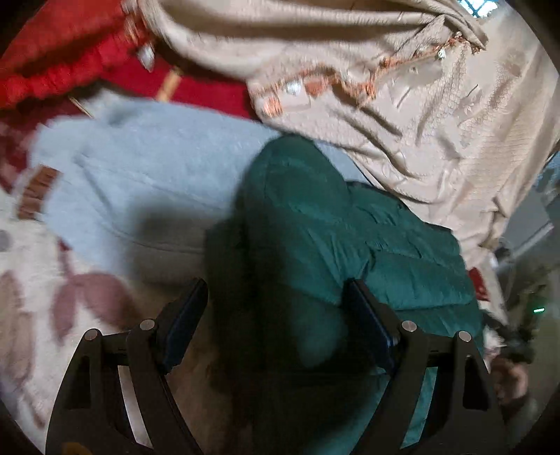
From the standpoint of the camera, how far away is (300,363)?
0.08 meters

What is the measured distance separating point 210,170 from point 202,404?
16.3cm

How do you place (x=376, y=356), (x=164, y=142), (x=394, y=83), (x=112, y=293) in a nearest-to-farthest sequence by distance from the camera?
1. (x=376, y=356)
2. (x=112, y=293)
3. (x=164, y=142)
4. (x=394, y=83)

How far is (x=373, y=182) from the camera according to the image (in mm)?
282

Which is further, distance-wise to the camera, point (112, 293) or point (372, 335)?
point (112, 293)

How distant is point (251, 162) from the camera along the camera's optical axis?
0.19 metres

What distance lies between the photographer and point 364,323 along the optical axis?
0.285 feet

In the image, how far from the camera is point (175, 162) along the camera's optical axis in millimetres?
144

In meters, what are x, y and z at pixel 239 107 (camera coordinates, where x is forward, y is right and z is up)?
(0.211, -0.042, 0.137)

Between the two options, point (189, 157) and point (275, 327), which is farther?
point (189, 157)

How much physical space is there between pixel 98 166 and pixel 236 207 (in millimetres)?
115

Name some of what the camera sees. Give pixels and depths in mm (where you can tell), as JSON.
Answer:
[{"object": "dark green quilted jacket", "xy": [353, 241]}, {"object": "red frilled cushion", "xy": [59, 52]}, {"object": "light grey-blue sweatshirt", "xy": [140, 168], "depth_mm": 125}]

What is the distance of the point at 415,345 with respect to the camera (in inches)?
2.35

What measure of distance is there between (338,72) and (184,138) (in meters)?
0.20

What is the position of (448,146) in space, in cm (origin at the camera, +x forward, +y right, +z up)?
(31.7, 35.2, 17.3)

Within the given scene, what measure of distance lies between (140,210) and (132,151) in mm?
47

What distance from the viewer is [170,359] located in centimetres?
6.1

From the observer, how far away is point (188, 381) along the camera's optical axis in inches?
3.43
